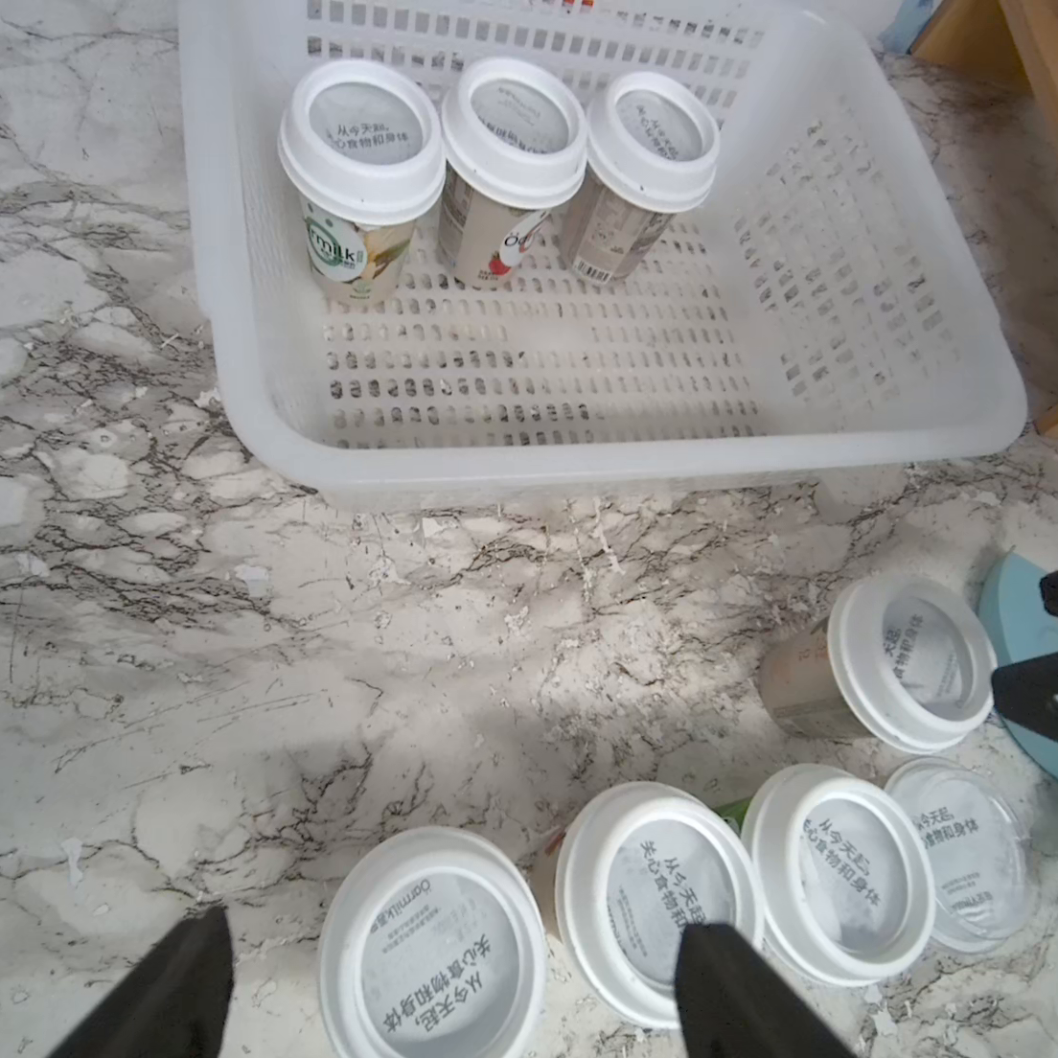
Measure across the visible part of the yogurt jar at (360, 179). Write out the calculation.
Real span ~ 6.3 cm
Endpoints: (300, 197), (442, 157)
Apparent span = sqrt((442 - 300)**2 + (197 - 157)**2) = 148 px
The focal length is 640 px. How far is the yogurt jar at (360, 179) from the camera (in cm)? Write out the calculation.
Distance = focal length * real span / apparent span = 640 * 6.3 / 148 = 27.2 cm
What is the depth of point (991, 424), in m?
0.277
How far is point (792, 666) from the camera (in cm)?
30.7
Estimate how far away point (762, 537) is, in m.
0.365
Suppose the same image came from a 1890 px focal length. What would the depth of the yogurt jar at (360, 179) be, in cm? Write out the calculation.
Distance = focal length * real span / apparent span = 1890 * 6.3 / 148 = 80.5 cm
